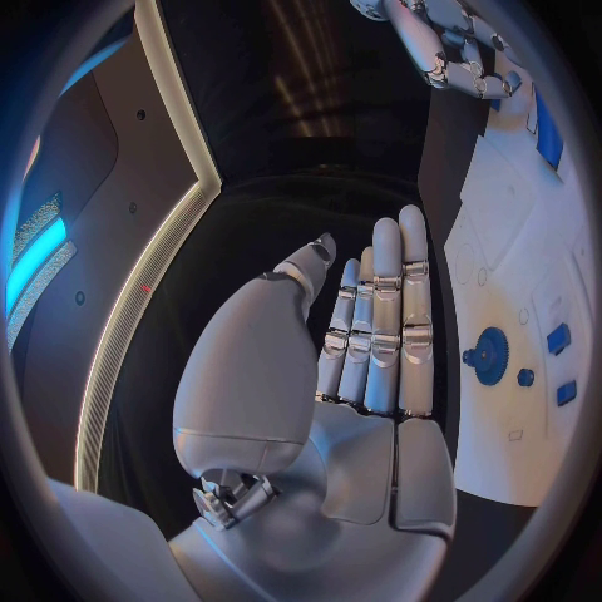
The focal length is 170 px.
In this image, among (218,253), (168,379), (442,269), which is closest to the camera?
(442,269)

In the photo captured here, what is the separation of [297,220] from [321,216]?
5.05 inches

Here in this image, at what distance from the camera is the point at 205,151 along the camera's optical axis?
1.236 metres

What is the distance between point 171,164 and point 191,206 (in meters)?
0.391

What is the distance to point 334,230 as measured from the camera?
755 mm

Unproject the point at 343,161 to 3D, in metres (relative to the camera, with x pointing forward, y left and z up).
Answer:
(0.947, -0.256, 0.724)

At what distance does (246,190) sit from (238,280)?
0.783 metres

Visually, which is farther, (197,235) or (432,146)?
(197,235)

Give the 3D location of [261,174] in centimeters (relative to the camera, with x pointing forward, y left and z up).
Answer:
(128.6, 35.8, 86.4)

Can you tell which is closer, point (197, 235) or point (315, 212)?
point (315, 212)

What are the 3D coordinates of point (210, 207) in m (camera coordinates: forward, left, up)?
(1.358, 0.865, 0.695)

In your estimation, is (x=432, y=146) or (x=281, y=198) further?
(x=281, y=198)

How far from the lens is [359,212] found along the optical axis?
29.99 inches

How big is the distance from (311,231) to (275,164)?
76.7cm

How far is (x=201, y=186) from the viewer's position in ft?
4.542

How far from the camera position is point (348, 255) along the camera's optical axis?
0.675 meters

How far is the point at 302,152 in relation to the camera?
3.386ft

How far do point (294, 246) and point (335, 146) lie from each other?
25.33 inches

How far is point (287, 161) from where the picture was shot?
112.6 centimetres

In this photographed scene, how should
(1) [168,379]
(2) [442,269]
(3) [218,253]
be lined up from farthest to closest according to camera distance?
(3) [218,253]
(1) [168,379]
(2) [442,269]

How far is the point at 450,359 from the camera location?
25.0 cm

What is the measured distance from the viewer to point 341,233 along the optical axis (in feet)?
2.404

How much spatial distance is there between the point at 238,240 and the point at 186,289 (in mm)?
428
